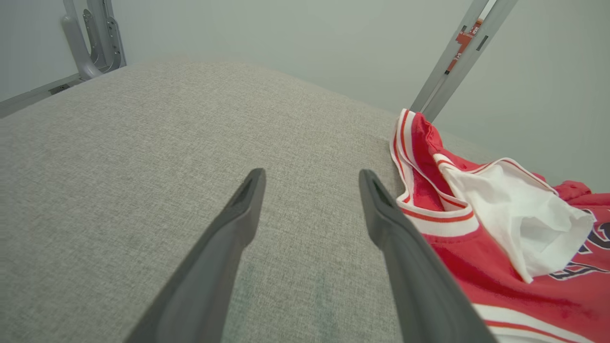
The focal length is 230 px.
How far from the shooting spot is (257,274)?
5.70 inches

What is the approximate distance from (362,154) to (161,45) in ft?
2.653

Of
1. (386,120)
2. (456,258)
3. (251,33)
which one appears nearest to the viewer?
(456,258)

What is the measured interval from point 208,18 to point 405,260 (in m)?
0.799

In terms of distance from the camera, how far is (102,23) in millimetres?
711

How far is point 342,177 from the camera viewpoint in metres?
0.221

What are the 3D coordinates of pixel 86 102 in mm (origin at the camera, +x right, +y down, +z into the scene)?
(-223, -63, 230)

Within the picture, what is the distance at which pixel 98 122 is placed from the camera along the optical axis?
0.684 ft

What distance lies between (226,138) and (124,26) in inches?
32.65

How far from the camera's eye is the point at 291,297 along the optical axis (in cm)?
14.0

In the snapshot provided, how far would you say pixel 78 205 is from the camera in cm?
15.0

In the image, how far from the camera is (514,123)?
0.612 meters

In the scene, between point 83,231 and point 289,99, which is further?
point 289,99

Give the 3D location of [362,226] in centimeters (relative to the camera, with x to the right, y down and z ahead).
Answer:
(4.7, 5.1, 18.6)

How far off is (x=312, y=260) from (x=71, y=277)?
0.140 m

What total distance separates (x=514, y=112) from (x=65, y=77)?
1.285 meters

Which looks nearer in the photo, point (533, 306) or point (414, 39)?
point (533, 306)

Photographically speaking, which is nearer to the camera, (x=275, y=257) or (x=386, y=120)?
(x=275, y=257)

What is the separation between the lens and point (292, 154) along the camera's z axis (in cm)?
22.9

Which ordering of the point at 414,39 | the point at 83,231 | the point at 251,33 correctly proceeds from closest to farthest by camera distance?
the point at 83,231
the point at 414,39
the point at 251,33

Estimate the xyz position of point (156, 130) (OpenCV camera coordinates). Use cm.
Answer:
(-13.8, -3.1, 21.4)

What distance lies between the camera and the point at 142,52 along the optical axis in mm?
769

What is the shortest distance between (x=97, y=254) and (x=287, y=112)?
0.217 m
